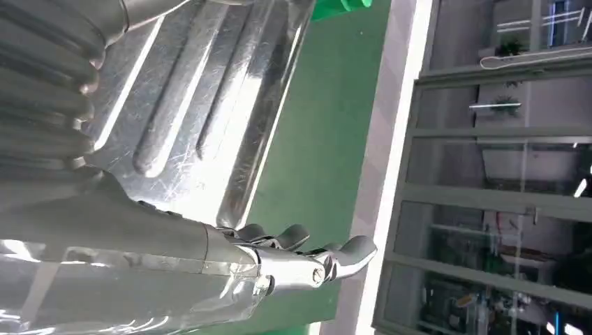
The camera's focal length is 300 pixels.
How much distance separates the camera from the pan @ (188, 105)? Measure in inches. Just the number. 9.5
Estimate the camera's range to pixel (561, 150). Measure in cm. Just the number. 225.3
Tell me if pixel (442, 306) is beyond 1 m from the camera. Yep
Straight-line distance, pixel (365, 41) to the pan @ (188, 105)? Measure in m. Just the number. 0.539
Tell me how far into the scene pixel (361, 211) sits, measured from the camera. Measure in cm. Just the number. 231.5
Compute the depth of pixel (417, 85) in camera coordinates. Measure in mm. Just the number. 2887
